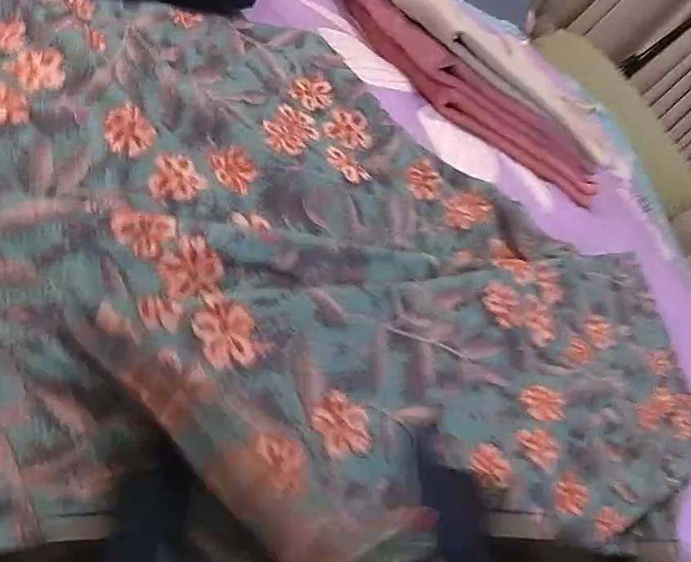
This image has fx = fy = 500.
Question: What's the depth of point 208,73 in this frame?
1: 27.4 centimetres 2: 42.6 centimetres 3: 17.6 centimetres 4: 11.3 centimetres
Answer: 3

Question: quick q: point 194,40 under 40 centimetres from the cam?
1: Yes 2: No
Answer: 1

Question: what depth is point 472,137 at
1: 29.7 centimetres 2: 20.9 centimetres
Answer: 1

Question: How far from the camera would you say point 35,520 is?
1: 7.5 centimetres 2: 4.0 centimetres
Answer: 1

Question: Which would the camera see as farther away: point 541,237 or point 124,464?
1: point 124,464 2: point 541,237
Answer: 2

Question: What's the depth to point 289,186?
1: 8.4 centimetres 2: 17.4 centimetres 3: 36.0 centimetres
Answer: 2

